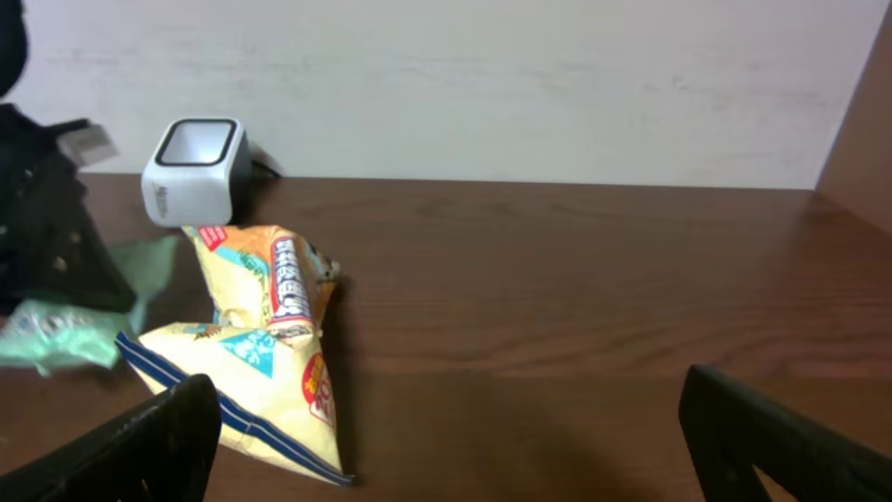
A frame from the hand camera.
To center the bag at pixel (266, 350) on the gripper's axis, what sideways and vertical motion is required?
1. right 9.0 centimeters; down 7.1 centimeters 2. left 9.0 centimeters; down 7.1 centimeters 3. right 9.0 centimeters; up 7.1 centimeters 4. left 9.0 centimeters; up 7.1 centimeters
2. left 9.0 centimeters; down 7.1 centimeters
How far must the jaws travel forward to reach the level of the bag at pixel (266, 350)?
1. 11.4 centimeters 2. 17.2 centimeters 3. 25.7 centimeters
1. 11.4 centimeters
